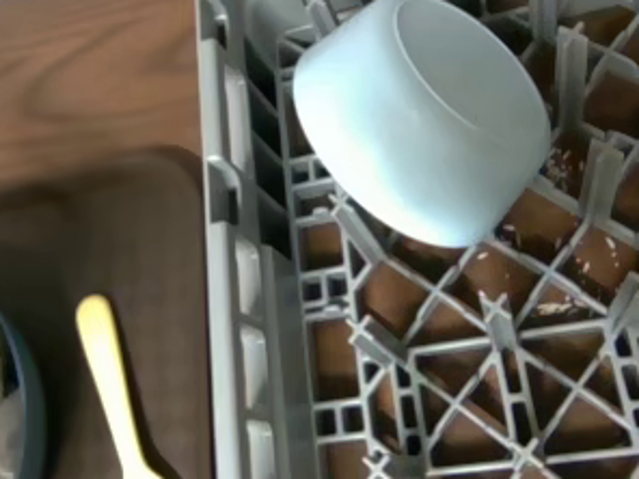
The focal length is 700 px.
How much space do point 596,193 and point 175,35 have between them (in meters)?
0.29

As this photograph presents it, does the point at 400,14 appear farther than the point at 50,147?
No

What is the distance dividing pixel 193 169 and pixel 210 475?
0.580 feet

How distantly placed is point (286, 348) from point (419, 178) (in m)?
0.11

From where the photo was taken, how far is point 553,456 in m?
0.31

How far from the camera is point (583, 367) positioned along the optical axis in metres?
0.32

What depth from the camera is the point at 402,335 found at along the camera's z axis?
0.36 meters

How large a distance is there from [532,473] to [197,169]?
247mm

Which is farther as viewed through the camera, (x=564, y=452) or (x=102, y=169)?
(x=102, y=169)

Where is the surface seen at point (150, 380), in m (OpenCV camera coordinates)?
(-0.094, 0.078, 0.390)

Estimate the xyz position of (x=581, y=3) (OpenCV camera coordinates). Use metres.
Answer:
(0.140, -0.127, 0.374)

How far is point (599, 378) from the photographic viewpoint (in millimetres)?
320

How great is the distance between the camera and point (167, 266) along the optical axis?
0.41 metres

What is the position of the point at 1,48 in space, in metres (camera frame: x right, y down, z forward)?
(-0.240, -0.144, 0.511)

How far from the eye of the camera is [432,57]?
11.34 inches

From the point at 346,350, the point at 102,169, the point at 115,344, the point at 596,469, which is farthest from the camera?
the point at 102,169

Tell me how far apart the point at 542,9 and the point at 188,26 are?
23.0 centimetres

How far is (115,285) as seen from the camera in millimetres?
416

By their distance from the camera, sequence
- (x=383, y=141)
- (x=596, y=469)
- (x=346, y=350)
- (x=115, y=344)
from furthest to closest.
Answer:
(x=115, y=344), (x=346, y=350), (x=596, y=469), (x=383, y=141)

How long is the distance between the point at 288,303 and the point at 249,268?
44 mm

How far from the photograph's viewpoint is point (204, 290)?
396mm

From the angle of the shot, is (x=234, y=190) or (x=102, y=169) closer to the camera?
(x=234, y=190)

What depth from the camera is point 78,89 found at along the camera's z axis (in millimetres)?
475
